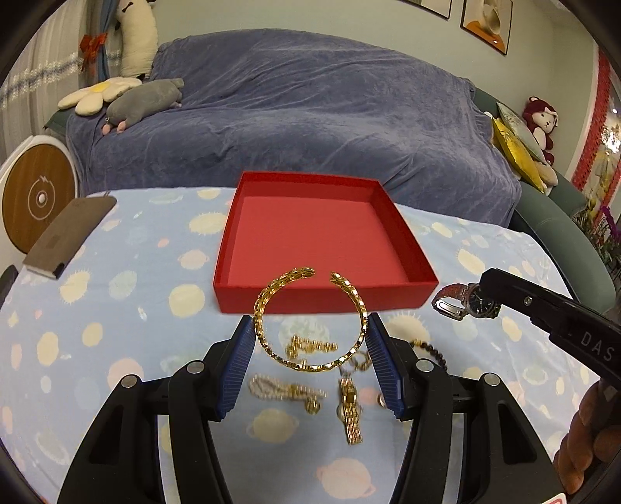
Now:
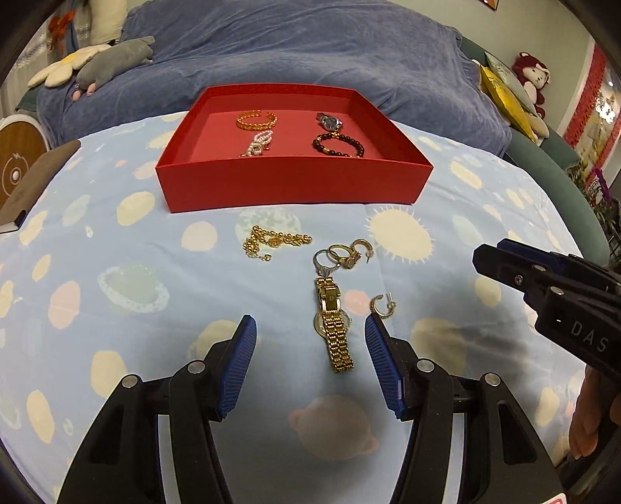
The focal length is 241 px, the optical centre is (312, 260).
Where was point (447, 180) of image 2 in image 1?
[453, 273]
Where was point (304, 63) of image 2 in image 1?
[327, 128]
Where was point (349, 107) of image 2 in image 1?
[371, 197]
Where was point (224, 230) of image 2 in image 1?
[270, 336]
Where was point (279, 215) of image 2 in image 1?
[313, 326]
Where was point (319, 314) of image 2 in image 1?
[340, 405]
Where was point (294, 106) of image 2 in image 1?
[321, 195]
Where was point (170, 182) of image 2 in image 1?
[224, 295]
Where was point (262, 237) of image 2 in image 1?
[299, 344]
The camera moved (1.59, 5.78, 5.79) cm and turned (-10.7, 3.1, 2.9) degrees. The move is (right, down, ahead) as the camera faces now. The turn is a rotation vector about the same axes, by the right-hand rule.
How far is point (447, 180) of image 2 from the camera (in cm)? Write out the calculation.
Same point in image 1: (453, 273)
Lens distortion: too large to triangulate
Depth ≈ 28.3 cm
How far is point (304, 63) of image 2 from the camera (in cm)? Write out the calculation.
Same point in image 1: (327, 128)
Lens distortion: too large to triangulate
Depth ≈ 62.0 cm
